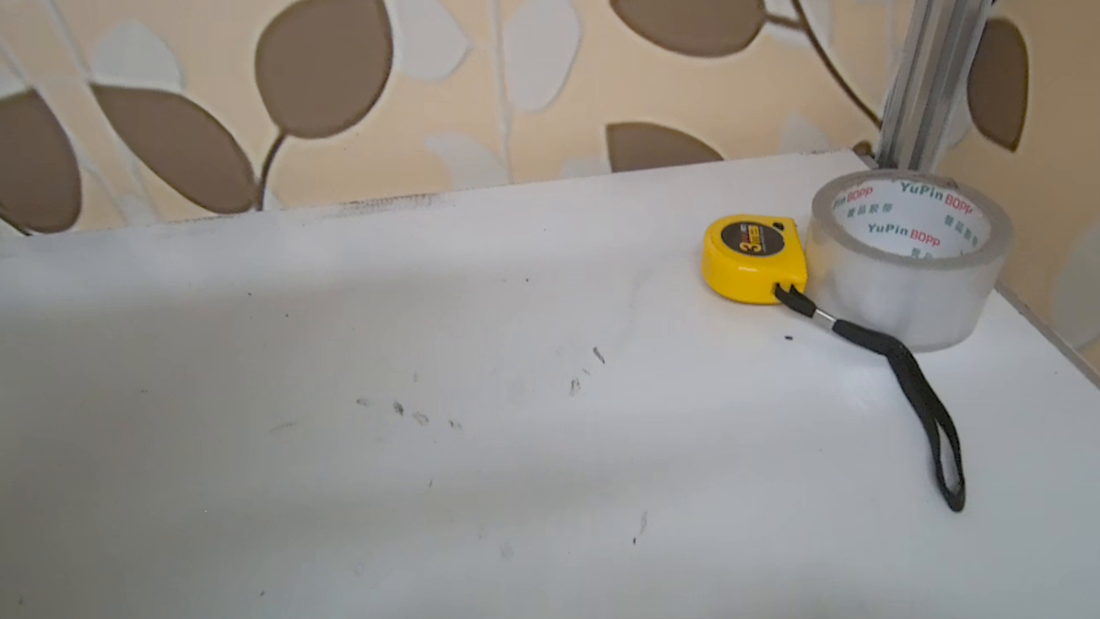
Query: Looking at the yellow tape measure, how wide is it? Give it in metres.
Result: 0.055 metres
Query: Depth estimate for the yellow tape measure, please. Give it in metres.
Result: 0.294 metres
